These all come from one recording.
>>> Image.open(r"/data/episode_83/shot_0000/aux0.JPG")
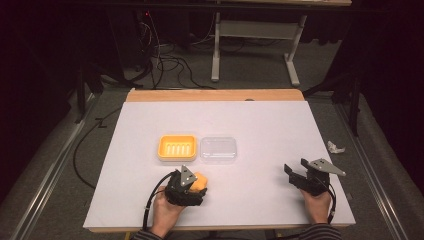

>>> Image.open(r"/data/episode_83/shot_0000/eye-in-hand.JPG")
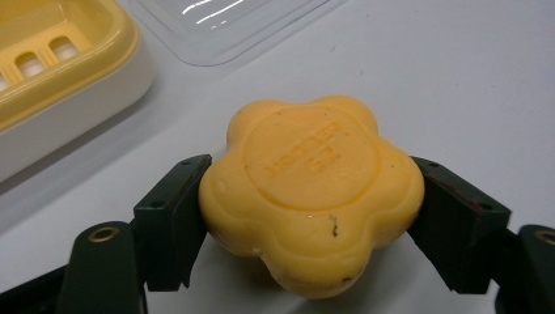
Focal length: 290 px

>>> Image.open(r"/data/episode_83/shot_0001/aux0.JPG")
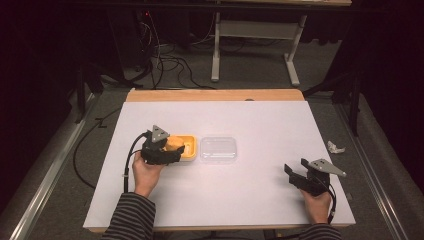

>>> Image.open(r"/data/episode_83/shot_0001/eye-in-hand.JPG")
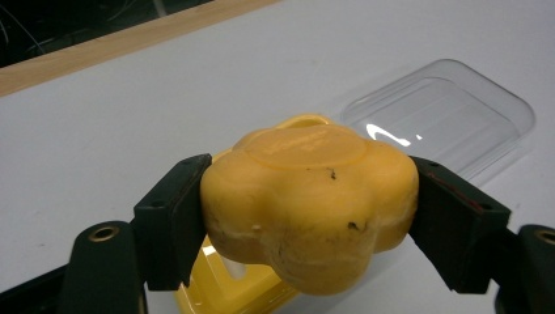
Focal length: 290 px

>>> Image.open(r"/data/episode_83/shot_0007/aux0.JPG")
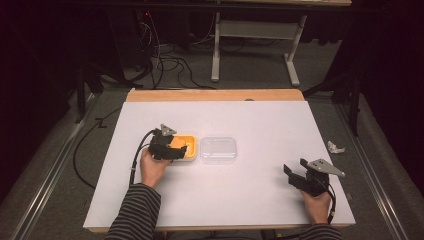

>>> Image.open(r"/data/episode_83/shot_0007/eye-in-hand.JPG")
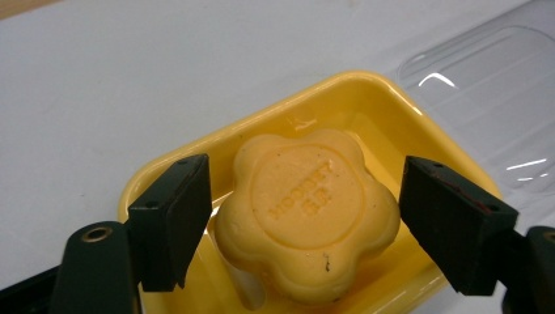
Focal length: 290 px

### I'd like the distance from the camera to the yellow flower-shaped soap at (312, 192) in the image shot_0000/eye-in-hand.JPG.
65 mm

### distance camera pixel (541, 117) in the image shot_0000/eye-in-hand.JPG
133 mm

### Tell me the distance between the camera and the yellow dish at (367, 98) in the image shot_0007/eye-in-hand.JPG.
137 mm

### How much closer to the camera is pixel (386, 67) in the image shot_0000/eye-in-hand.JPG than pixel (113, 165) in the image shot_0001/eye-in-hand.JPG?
71 mm

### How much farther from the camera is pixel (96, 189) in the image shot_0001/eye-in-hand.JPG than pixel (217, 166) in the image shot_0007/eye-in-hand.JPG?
83 mm

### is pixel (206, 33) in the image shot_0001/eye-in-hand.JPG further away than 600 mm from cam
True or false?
false

